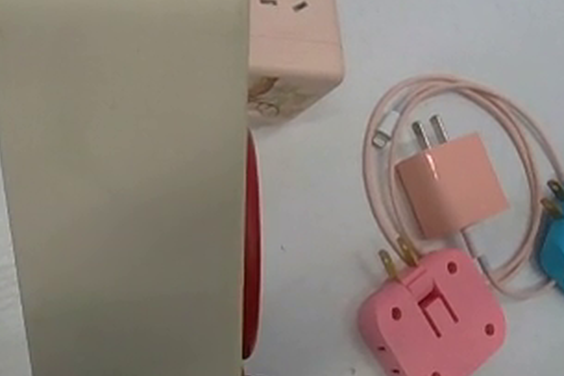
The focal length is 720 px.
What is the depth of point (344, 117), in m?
0.361
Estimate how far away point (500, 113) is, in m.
0.396
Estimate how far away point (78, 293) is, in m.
0.090
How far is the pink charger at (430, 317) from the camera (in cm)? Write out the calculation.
Actual span ≈ 5.8 cm
Endpoints: (401, 277), (471, 375)
Span in pixels = sqrt((471 - 401)^2 + (375 - 277)^2) = 120 px
Depth = focal length * actual span / span in pixels = 720 * 5.8 / 120 = 34.8 cm
